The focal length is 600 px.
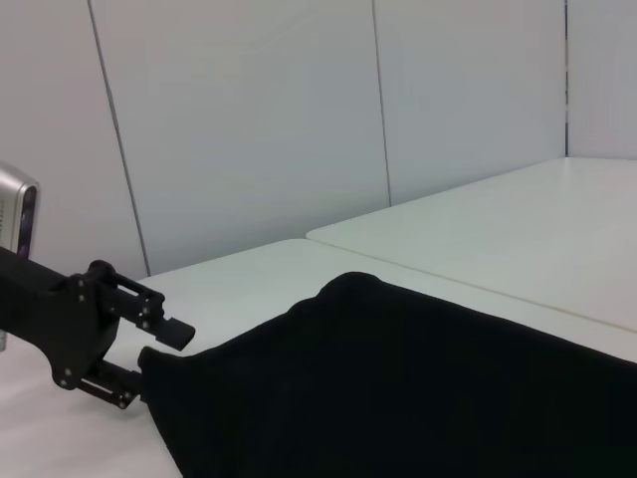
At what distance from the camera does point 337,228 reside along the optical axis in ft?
2.80

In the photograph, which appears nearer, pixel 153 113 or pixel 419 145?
pixel 153 113

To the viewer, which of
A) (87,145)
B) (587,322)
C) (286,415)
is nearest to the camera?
(286,415)

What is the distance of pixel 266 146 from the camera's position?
2.755 feet

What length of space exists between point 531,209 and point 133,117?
532 mm

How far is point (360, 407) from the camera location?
0.39m

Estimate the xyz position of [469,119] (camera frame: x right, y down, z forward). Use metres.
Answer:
(0.240, -0.202, 1.008)

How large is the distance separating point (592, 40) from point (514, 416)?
0.87 m

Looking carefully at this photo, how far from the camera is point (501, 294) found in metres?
0.55

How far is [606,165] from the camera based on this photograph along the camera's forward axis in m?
1.03

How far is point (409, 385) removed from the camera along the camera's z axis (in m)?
0.41

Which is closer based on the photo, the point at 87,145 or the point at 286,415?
the point at 286,415

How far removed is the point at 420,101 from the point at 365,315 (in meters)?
0.53

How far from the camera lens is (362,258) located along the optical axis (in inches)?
27.84

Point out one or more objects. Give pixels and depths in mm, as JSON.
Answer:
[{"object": "shirt", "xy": [418, 388], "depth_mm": 405}]

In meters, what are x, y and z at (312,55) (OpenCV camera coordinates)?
(-0.018, -0.258, 0.843)

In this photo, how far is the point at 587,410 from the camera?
359 millimetres

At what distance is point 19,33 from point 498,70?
2.349 ft
